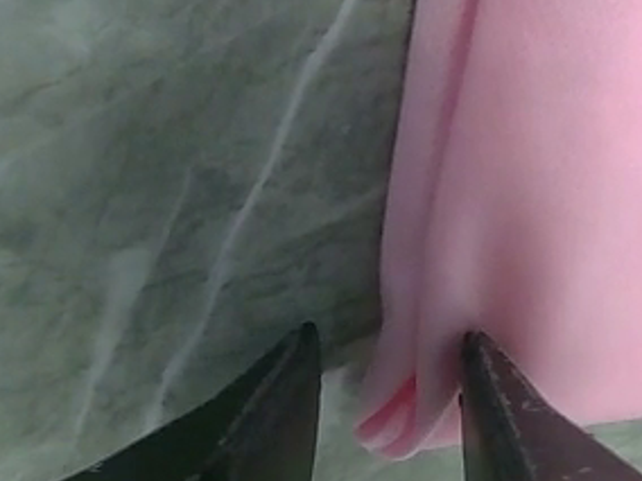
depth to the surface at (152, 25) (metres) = 0.12
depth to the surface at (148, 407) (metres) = 0.15
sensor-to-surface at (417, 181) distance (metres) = 0.14
